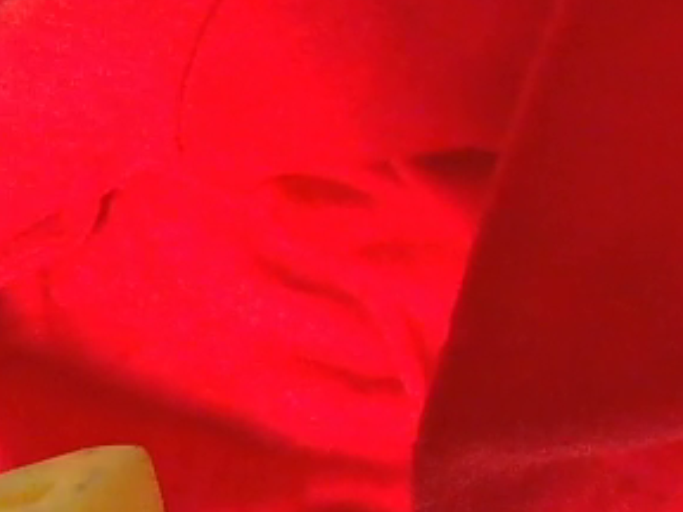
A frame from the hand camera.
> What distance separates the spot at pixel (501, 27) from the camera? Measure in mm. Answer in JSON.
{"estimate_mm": 142}
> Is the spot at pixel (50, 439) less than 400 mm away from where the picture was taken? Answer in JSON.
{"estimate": true}
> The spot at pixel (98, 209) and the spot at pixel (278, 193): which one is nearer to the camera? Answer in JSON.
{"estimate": "spot at pixel (278, 193)"}
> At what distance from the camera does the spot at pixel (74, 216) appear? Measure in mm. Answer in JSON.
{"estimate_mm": 209}
